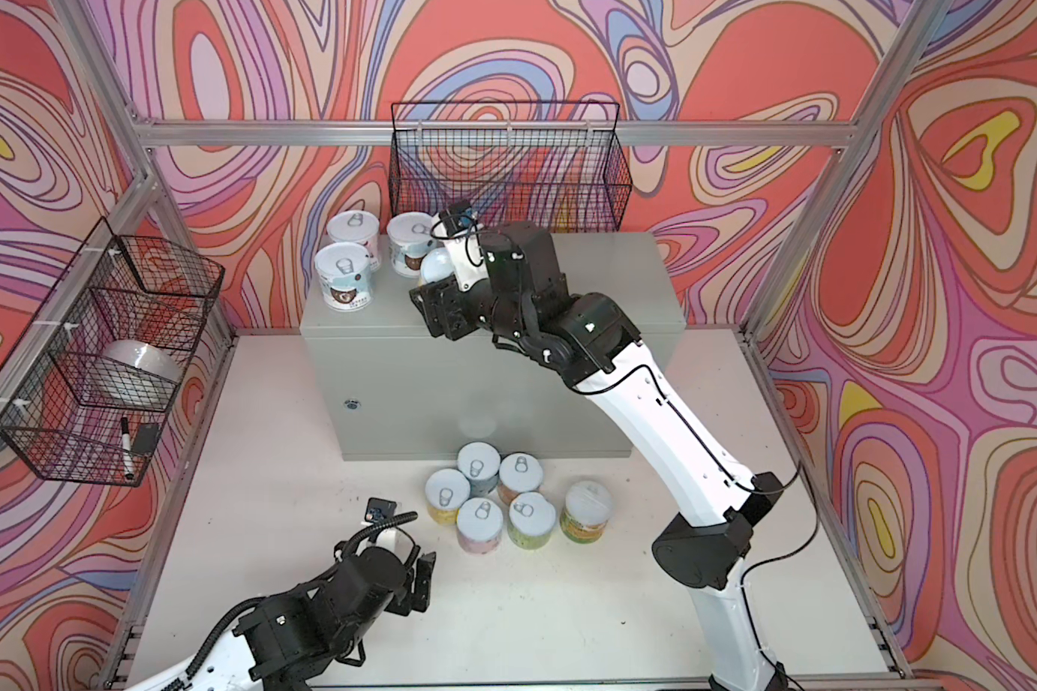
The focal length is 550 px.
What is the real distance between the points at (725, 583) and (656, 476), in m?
0.452
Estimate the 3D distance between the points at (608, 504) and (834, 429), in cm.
48.2
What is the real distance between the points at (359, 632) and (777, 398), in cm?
100.9
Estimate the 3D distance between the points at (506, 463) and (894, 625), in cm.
66.7
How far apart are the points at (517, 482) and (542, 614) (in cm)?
21.1
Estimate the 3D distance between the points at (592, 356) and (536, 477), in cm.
47.1
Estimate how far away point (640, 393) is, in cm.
50.8
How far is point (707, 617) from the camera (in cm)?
61.7
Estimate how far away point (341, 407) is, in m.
0.891
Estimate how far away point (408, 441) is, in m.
0.978
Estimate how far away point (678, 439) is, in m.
0.507
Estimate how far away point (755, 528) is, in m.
0.495
